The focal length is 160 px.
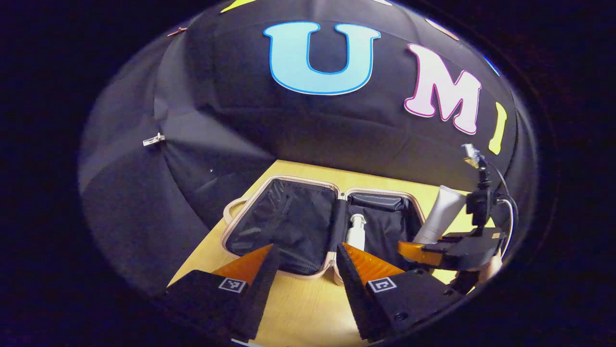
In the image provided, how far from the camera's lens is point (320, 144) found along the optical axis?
1.733 ft

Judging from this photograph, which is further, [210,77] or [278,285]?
[210,77]

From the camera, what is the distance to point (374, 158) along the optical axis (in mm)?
523

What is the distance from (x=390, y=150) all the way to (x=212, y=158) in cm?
67.1

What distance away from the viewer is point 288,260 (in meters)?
0.25

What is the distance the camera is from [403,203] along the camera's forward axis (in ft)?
1.34

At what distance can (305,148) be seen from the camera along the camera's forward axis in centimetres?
55.9

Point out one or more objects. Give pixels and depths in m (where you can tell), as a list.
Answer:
- white tube [442,212]
- cable [512,222]
- suitcase [279,221]: 0.340 m
- yellow wooden table [298,308]
- white pump bottle [356,231]: 0.332 m

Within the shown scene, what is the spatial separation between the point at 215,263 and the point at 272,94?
1.732 feet

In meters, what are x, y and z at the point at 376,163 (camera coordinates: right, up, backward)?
(0.237, 0.057, -0.538)

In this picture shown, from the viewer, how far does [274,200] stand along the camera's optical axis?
0.40m

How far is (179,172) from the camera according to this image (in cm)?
42.5

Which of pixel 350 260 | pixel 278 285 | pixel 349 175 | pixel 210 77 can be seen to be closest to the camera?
pixel 350 260

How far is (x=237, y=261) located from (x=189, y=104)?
1.976 feet

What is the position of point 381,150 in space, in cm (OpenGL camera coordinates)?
(23.9, 10.0, -48.6)

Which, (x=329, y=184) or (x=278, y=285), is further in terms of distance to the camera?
(x=329, y=184)

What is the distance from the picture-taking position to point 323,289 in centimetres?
23.0

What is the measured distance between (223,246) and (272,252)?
0.21 metres
